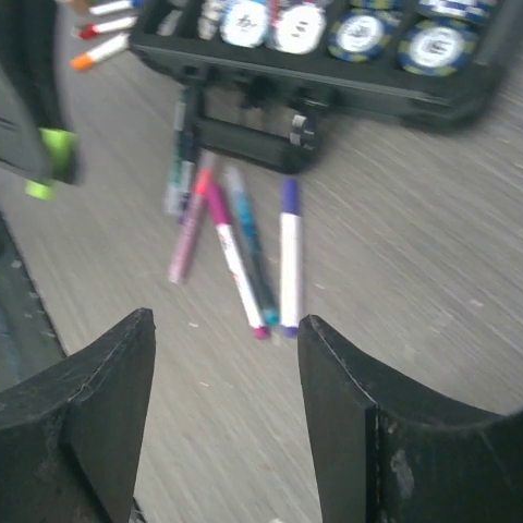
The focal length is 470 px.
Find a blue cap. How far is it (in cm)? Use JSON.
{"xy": [289, 190], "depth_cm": 36.5}
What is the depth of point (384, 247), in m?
0.325
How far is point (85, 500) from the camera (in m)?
0.080
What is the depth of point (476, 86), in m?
0.269
